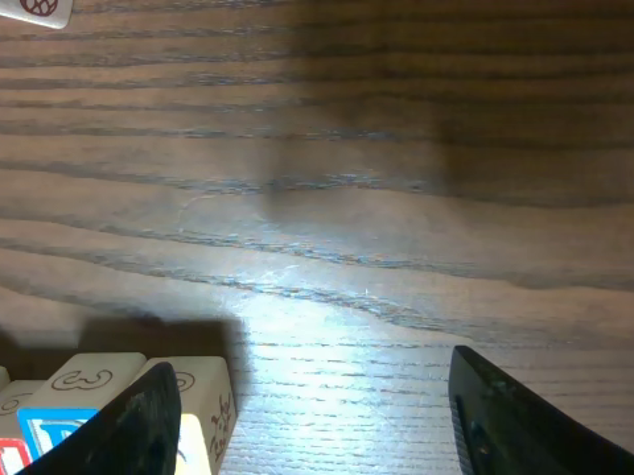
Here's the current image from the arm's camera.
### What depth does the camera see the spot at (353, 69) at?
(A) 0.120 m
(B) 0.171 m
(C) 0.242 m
A

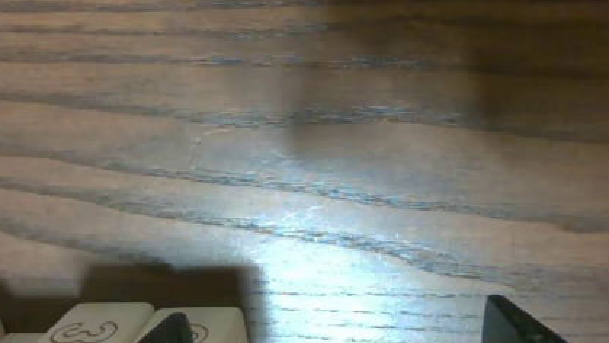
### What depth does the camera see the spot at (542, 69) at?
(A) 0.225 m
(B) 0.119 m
B

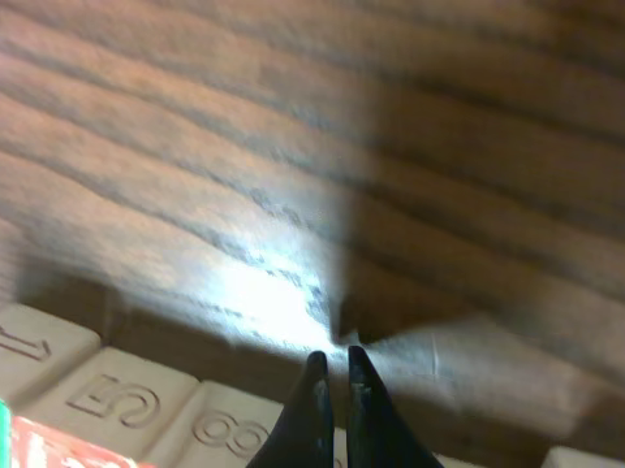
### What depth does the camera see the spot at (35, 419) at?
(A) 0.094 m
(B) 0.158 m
A

